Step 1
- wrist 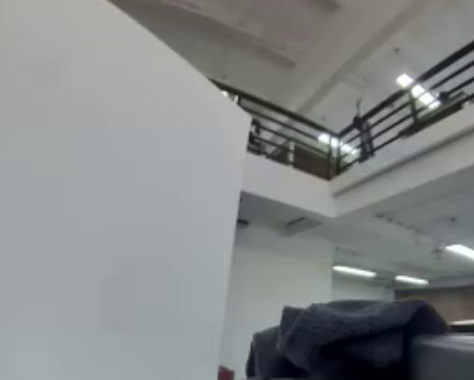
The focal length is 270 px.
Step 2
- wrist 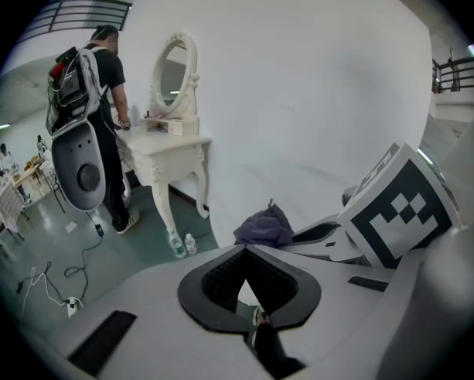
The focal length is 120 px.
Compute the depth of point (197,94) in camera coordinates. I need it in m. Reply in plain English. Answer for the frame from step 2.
0.65 m.
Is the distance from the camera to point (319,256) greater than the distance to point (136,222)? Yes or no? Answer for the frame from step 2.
No.
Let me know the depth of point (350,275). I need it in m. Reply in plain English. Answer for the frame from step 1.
Point (350,275) sits about 5.26 m away.
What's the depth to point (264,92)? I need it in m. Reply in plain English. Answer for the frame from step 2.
That's 0.49 m.
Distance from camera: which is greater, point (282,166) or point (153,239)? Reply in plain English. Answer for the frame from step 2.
point (153,239)
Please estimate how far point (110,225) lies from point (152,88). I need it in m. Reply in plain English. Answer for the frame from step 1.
About 0.61 m apart.
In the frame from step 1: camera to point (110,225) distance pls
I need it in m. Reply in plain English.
Around 0.92 m.
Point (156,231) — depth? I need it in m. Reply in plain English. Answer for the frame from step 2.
Roughly 0.88 m from the viewpoint.
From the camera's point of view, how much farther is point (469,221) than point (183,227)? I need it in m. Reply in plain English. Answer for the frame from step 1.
Something like 2.06 m.
